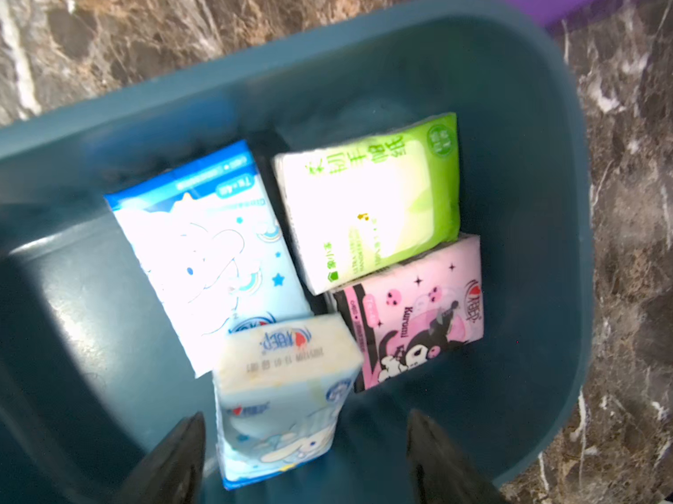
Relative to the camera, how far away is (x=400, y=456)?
0.147 m

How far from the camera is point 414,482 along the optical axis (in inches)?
3.59

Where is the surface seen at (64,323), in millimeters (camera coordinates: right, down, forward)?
(-117, 29, 115)

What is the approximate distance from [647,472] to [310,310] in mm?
380

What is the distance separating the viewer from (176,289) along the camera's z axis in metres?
0.104

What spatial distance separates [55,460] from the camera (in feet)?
0.391

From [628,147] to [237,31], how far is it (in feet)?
0.793

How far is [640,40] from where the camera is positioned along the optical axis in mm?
196

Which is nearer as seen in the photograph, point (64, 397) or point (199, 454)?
point (199, 454)

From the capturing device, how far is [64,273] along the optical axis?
113mm

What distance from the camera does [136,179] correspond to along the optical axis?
100 millimetres

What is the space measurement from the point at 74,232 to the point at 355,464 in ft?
0.539

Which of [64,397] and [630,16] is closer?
[64,397]

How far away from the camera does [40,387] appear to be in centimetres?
11.5

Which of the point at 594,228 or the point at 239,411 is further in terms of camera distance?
the point at 594,228

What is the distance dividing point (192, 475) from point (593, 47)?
26.9 cm

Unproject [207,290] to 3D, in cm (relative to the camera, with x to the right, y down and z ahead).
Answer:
(-4.9, 1.4, 10.8)
